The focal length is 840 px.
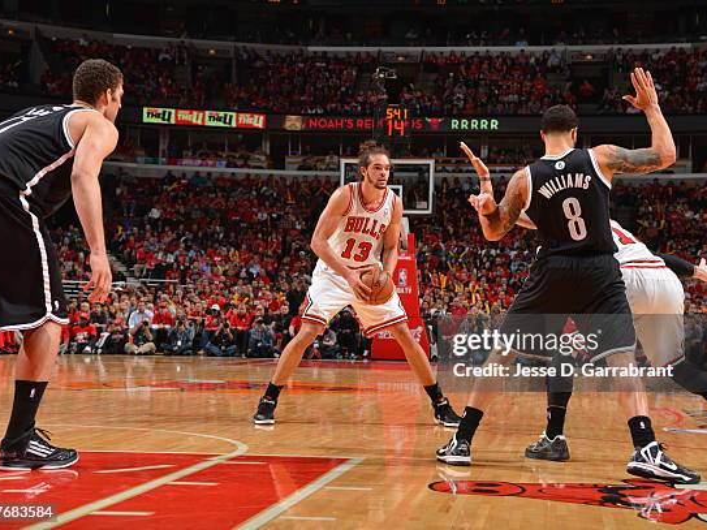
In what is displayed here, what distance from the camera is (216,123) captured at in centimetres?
3264

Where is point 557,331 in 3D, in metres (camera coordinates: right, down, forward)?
(1.24, 0.40, 5.08)

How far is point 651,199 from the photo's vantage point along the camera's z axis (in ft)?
99.9

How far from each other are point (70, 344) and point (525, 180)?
16.1m

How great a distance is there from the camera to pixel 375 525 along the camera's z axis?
318 centimetres

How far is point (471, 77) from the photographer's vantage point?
35.4 metres

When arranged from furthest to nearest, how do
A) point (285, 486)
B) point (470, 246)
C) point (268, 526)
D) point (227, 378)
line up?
point (470, 246) > point (227, 378) > point (285, 486) > point (268, 526)

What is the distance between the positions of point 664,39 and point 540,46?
5211mm

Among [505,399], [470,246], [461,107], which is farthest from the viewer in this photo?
[461,107]

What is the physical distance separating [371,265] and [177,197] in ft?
84.6

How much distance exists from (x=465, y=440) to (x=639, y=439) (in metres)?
0.96

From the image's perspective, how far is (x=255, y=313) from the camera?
2002 centimetres

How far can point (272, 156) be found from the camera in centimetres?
3652

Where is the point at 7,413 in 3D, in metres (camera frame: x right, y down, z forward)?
(-2.86, 1.22, 6.97)

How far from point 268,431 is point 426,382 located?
145cm

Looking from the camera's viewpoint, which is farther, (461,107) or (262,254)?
(461,107)

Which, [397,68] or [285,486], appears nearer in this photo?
[285,486]

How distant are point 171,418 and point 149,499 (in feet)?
11.0

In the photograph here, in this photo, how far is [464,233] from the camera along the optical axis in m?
29.6

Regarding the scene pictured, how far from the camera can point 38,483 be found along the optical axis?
3838mm

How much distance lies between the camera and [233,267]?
26.4 metres

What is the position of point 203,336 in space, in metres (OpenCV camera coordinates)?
(-3.51, 1.68, 19.74)

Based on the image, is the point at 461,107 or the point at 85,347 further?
the point at 461,107
